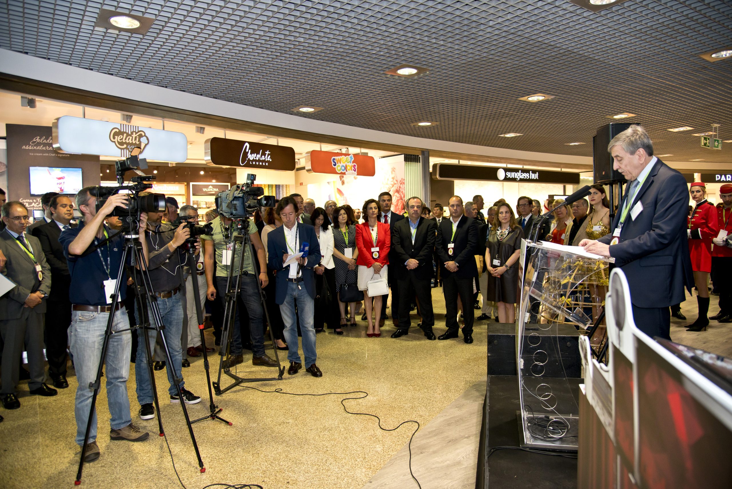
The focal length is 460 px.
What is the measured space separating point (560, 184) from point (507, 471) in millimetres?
11821

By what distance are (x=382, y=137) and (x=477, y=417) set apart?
18.5 ft

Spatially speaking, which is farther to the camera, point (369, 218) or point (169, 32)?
point (369, 218)

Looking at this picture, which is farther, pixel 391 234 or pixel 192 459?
pixel 391 234

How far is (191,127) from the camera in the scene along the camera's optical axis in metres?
8.09

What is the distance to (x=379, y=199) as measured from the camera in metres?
6.00

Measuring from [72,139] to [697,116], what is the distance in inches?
346

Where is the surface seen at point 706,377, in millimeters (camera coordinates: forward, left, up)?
(481, -358, -140)

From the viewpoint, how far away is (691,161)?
13.5m

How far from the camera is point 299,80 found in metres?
4.98

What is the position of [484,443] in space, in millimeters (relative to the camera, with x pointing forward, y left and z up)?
(2305, -598, -1002)

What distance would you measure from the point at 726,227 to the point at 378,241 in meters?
4.45

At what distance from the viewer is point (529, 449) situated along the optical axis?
83.5 inches

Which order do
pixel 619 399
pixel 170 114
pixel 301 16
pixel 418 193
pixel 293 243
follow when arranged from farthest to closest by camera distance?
pixel 418 193 → pixel 170 114 → pixel 293 243 → pixel 301 16 → pixel 619 399

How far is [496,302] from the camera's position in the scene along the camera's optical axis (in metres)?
5.72

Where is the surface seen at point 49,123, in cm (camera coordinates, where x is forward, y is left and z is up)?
(695, 481, 183)

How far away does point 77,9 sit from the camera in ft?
10.5

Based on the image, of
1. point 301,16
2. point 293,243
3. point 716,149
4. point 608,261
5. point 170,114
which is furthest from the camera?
point 716,149

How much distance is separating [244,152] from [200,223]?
61.6 inches

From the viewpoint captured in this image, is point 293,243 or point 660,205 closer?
point 660,205

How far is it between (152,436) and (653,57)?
5563 millimetres

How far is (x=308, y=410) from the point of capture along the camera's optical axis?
11.4 feet

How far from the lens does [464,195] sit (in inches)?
476
